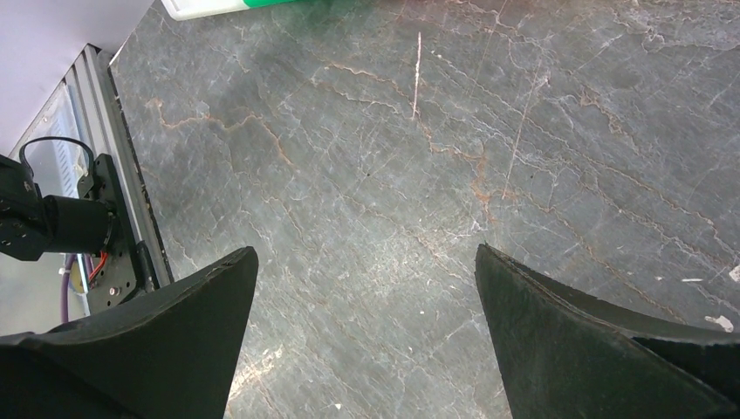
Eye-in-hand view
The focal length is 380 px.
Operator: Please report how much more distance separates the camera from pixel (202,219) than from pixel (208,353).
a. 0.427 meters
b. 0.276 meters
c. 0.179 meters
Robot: b
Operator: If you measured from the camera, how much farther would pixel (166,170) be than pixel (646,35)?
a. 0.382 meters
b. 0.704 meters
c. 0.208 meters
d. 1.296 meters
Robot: c
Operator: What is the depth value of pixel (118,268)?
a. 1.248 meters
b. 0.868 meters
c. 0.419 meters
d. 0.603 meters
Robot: c
